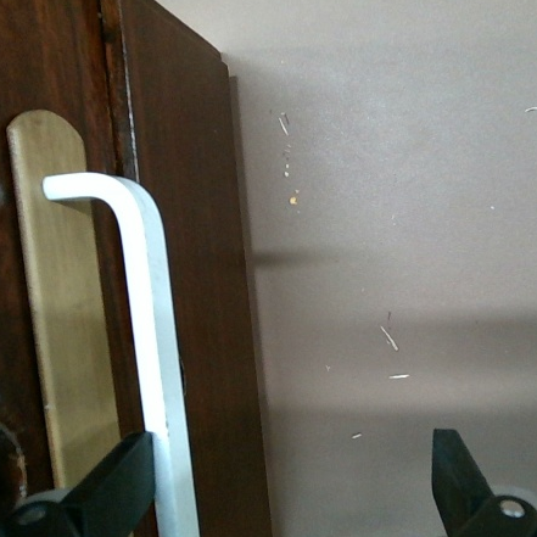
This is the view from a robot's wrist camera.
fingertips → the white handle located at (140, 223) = 8.9 centimetres
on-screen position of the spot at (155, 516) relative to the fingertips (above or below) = below
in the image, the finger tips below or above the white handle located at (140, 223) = below
